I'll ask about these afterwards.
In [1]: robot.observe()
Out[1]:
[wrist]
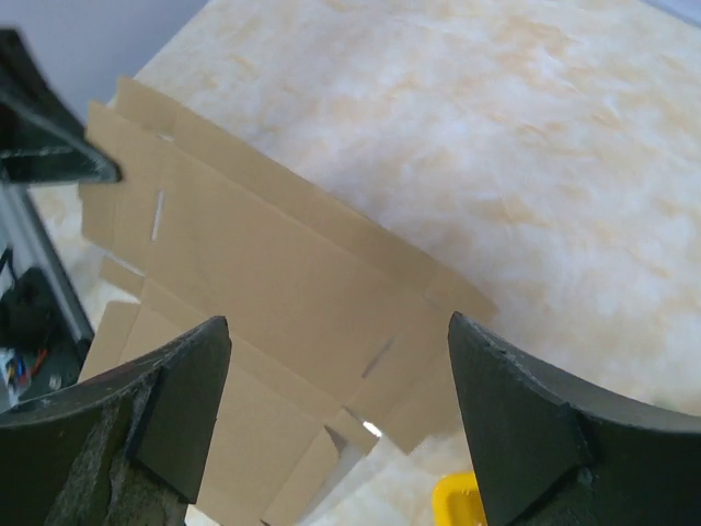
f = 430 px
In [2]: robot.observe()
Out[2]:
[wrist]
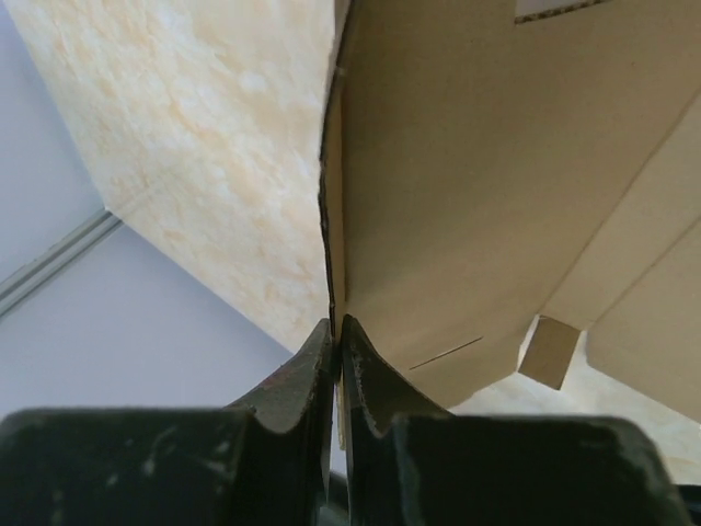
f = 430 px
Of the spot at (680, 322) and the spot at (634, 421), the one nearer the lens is the spot at (680, 322).
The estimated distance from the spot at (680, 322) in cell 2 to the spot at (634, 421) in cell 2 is 0.120 metres.
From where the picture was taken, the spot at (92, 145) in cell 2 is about 0.524 metres away.
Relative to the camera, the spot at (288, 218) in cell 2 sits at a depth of 0.373 metres.
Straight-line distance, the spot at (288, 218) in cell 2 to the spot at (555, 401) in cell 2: 0.263 metres.
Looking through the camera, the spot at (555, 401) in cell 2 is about 0.335 metres away.
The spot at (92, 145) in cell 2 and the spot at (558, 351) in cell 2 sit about 0.555 metres from each other.
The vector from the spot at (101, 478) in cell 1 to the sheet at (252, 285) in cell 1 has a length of 0.249 metres.
